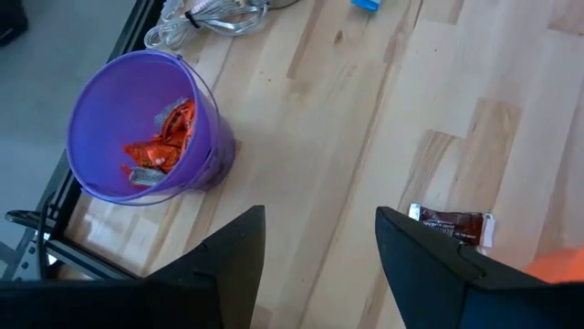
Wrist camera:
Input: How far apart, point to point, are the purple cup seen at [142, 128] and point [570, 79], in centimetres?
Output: Straight line: 47.2 cm.
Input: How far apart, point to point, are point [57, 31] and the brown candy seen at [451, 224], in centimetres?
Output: Straight line: 240.9 cm.
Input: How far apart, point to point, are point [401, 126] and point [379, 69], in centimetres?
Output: Straight line: 7.4 cm.
